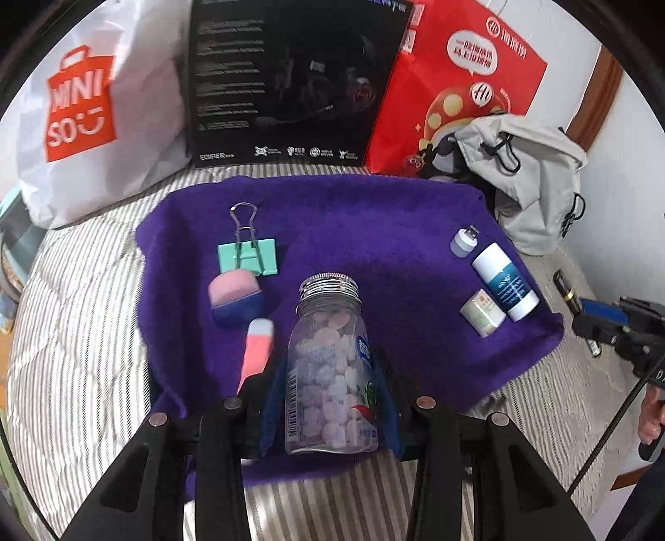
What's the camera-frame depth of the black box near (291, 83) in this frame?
About 19.3 centimetres.
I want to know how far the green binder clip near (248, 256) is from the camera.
The camera is 17.5 centimetres from the green binder clip near (248, 256).
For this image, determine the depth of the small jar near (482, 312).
About 17.6 centimetres from the camera.
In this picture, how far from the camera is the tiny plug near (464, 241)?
Approximately 22.3 centimetres.
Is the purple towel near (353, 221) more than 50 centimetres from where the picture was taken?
no
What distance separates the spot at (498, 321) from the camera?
Around 17.1 centimetres.
